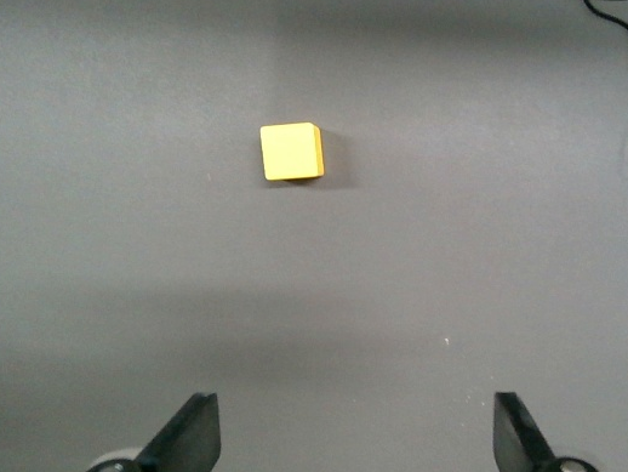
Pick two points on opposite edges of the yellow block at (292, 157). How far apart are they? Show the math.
Real size ≈ 5.3 cm
Endpoints: (290, 122), (294, 179)
Size in pixels = √((294 − 290)² + (179 − 122)²) = 57 px
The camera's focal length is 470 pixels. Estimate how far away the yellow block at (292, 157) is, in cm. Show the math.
Depth = focal length × real size / size in pixels = 470 × 5.3 / 57 = 43.7 cm
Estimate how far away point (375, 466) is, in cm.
54.0
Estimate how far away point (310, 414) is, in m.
0.532
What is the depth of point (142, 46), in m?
0.477
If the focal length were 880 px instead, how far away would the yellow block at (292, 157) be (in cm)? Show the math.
Depth = focal length × real size / size in pixels = 880 × 5.3 / 57 = 81.8 cm
